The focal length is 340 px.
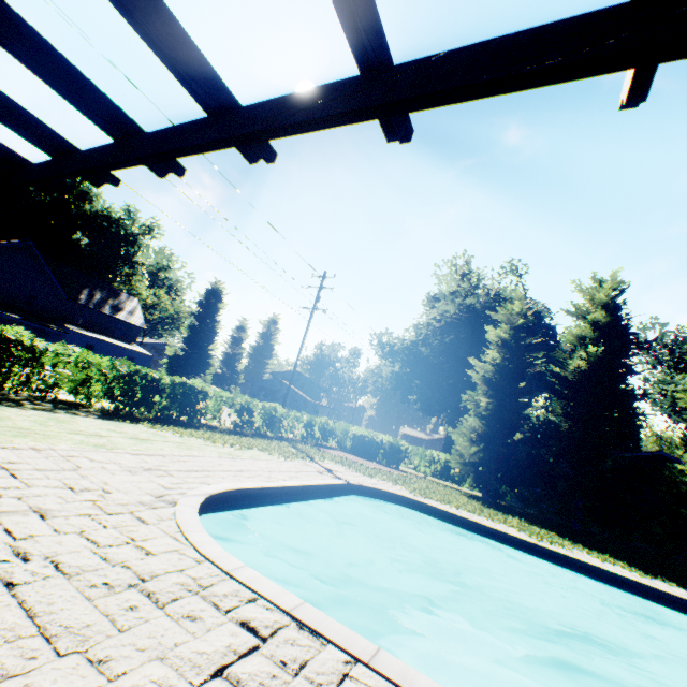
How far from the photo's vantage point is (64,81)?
1.71 m

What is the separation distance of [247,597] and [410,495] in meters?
10.8

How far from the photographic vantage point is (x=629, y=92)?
3.40 ft

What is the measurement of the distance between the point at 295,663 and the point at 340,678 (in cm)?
37

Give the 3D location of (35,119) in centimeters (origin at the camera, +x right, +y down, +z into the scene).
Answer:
(-200, -145, 223)

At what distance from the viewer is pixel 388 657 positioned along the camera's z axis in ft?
9.93

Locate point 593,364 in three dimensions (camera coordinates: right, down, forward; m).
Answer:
(12.05, 1.01, 16.58)

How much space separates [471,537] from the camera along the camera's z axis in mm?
11344

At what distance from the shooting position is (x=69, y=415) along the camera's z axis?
31.4ft

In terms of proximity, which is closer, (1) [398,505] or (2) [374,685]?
(2) [374,685]

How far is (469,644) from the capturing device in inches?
364

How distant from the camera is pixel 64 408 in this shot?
34.4ft

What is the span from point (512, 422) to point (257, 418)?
1435cm

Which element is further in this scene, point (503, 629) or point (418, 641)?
point (503, 629)

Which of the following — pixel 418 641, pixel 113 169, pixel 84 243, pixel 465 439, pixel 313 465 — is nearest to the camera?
pixel 113 169

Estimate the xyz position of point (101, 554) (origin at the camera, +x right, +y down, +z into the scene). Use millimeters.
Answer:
(-2400, 2092, 3406)

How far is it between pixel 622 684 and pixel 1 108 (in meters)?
15.5

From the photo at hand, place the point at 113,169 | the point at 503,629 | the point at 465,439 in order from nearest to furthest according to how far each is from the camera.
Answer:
the point at 113,169, the point at 503,629, the point at 465,439

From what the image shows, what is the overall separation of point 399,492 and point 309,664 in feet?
36.5

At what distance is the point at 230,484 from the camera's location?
7133 millimetres

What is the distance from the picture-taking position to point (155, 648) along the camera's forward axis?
2.45m

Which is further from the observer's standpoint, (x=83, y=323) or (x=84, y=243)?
(x=84, y=243)

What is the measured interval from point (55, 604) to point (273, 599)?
1783 millimetres
